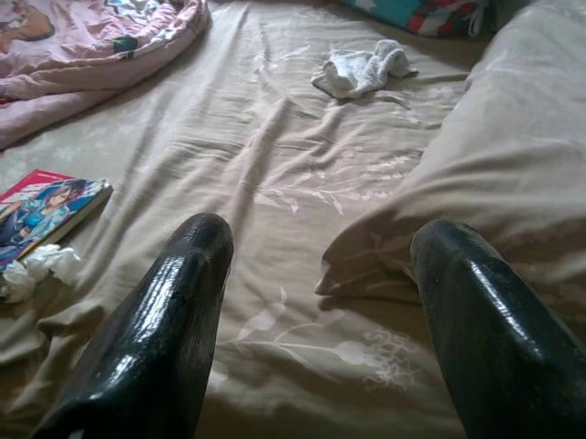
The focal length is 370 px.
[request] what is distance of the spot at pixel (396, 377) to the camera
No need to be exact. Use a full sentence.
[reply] Measured from the camera, the spot at pixel (396, 377) is 32 cm away.
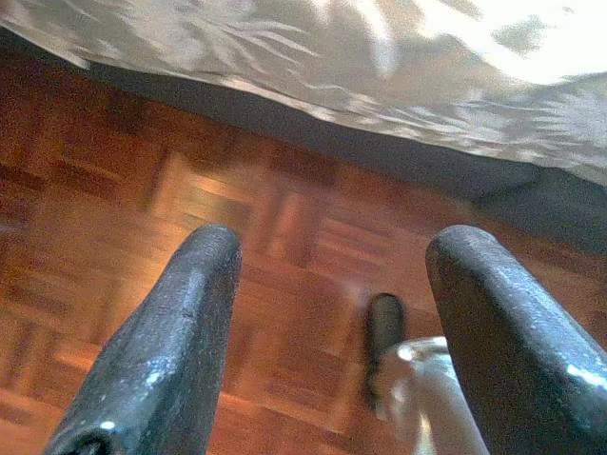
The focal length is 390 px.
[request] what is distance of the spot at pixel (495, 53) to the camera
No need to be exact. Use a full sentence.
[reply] Measured from the camera, the spot at pixel (495, 53) is 30 cm away.
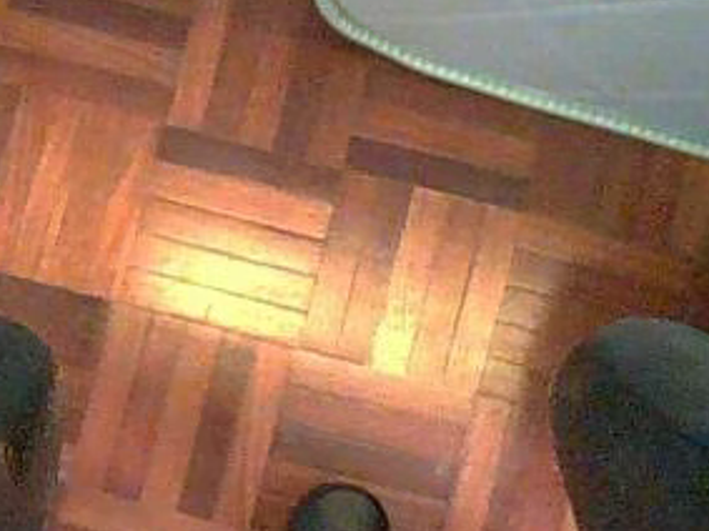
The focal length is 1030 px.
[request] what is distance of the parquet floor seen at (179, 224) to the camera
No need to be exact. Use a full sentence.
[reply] Measured from the camera, the parquet floor seen at (179, 224) is 66 cm away.
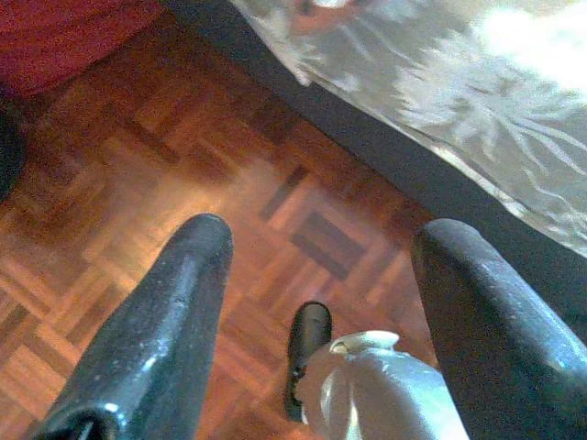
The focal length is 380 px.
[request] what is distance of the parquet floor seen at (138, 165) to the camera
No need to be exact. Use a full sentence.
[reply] Measured from the camera, the parquet floor seen at (138, 165) is 69 cm away.
